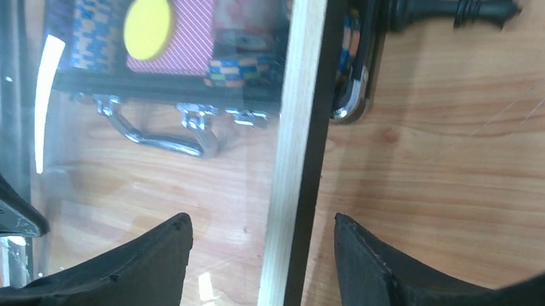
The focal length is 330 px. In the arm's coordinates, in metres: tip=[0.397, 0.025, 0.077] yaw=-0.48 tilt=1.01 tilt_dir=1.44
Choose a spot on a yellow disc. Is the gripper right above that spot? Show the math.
Yellow disc: pixel (149, 17)
Going straight down, the gripper lands at: (267, 221)
Error right in the image ≈ -0.111 m
Error up in the image ≈ 0.141 m
Image right, in the arm's axes = (cos(yaw), sin(yaw)) = (cos(-0.48), sin(-0.48)) = (0.887, -0.462)
Image up, in the arm's axes = (-sin(yaw), cos(yaw)) = (0.462, 0.887)
Move = error right × image right + error up × image up = -0.111 × (0.887, -0.462) + 0.141 × (0.462, 0.887) = (-0.033, 0.176) m
Target = tip + move = (0.397, 0.025) + (-0.033, 0.176) = (0.364, 0.201) m
Distance to move = √((-0.033)² + 0.176²) = 0.179 m
Lined up (within 0.02 m)? 0.179 ≥ 0.02, so no
